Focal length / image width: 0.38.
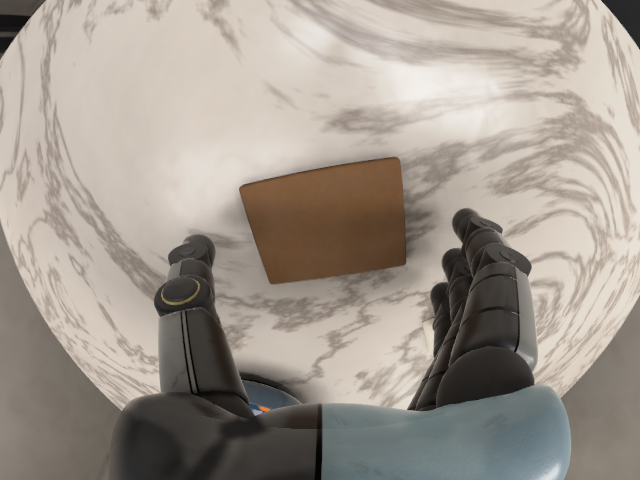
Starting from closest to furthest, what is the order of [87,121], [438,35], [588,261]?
[438,35]
[87,121]
[588,261]

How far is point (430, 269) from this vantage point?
20.5 centimetres

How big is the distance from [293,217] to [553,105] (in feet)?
0.888

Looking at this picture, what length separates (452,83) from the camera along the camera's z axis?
5.29 inches

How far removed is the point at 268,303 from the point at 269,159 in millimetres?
137

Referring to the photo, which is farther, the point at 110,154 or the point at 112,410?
the point at 112,410

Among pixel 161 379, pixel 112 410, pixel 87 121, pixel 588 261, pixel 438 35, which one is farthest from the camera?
pixel 112 410

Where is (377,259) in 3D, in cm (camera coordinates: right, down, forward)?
(4.6, 1.6, 19.1)

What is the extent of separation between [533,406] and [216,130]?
0.687 ft

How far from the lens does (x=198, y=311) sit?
0.284ft

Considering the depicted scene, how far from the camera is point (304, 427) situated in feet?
0.085

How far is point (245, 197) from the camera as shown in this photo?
171 millimetres

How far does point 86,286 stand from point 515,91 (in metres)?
0.580

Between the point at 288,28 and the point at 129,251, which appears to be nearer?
the point at 288,28

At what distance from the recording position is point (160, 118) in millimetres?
152

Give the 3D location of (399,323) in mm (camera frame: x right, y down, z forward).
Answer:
(84, 89, 236)

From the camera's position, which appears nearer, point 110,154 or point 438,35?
point 438,35

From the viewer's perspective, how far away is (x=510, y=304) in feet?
0.167

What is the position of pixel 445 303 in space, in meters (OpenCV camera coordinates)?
(0.085, 0.043, 0.144)

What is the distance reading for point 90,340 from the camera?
12.82 inches

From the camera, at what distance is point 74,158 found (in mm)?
161

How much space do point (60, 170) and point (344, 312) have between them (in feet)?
1.281

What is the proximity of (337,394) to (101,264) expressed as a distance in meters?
0.380
